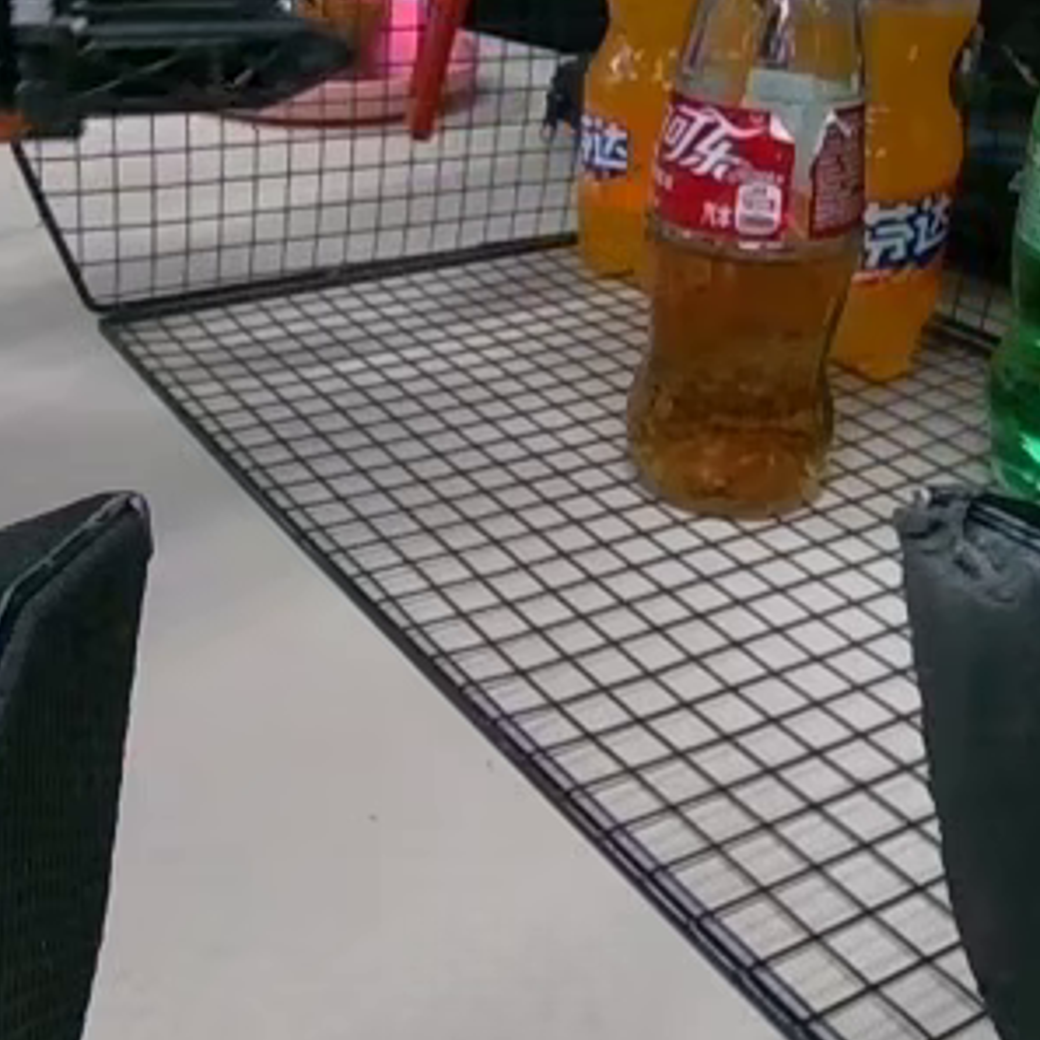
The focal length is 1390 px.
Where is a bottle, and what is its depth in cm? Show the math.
Pixel: (747, 239)
Opposite edges: (656, 155), (861, 178)
Span in pixels = √((861 − 656)² + (178 − 155)²) = 206 px
Actual span ≈ 5.2 cm
Depth = focal length × actual span ÷ span in pixels = 1390 × 5.2 ÷ 206 = 35.1 cm
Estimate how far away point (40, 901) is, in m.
0.07
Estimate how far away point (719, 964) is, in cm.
22.8
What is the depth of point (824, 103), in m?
0.34
